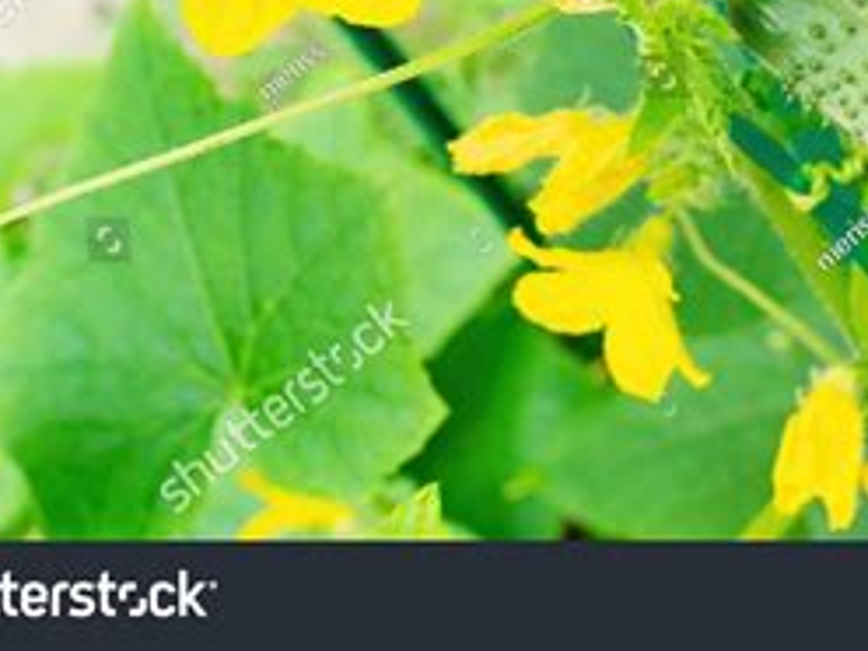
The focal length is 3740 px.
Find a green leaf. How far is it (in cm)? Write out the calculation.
Position in the image: (201, 320)
Endpoints: (145, 5), (180, 523)
Size in the image = √((180 − 145)² + (523 − 5)²) = 519 px
Physical size ≈ 11.5 cm
Distance = focal length × physical size ÷ size in the image = 3740 × 11.5 ÷ 519 = 82.9 cm
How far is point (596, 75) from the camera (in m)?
0.871
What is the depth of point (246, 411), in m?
0.818
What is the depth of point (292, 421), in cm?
80.9
